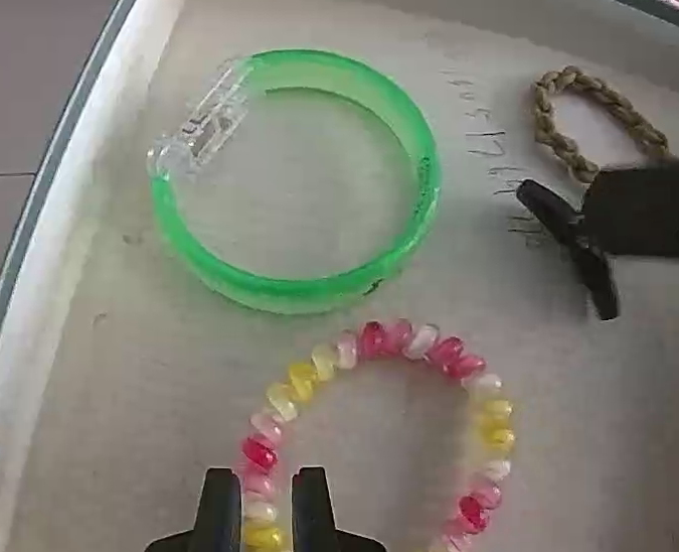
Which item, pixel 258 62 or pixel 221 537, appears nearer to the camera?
pixel 221 537

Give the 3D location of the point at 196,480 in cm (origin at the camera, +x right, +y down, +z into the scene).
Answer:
(-3.4, 4.9, 14.0)

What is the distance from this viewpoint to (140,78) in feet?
0.566

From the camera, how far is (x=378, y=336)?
150 mm

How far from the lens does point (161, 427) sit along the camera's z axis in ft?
0.474

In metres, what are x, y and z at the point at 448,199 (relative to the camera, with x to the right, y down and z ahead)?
(0.031, -0.021, 0.172)

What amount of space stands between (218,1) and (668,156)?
0.519 ft

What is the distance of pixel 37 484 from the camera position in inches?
5.37

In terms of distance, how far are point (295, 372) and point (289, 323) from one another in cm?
1.5

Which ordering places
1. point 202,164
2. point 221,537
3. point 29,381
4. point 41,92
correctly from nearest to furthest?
point 221,537 → point 29,381 → point 202,164 → point 41,92

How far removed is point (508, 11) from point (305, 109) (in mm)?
79

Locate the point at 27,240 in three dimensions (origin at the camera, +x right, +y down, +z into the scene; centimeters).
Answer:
(-7.0, -0.9, 12.8)

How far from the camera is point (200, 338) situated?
0.502 ft

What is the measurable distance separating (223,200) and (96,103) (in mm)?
44

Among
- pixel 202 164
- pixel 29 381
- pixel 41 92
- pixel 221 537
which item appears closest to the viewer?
pixel 221 537

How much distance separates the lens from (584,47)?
0.636 feet

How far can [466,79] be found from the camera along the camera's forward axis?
188 millimetres

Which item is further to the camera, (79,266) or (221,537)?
(79,266)

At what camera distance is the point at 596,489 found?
0.148m

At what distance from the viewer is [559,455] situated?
0.491 feet

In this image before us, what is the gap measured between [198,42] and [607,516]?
0.606ft

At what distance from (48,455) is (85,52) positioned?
32.83 inches

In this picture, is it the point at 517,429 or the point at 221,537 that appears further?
the point at 517,429
